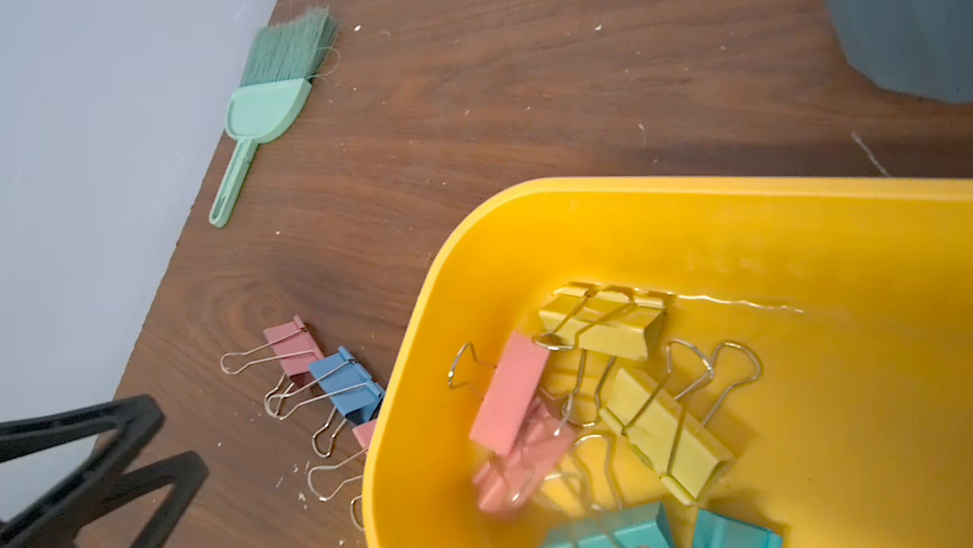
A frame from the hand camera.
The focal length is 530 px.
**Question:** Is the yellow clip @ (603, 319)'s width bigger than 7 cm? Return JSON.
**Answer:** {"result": false}

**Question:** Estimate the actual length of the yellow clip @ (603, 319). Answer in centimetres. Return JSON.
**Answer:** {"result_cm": 5.4}

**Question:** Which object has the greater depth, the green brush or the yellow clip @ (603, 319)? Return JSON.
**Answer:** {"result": "green brush"}

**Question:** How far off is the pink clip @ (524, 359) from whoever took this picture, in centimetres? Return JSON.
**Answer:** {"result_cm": 24.9}

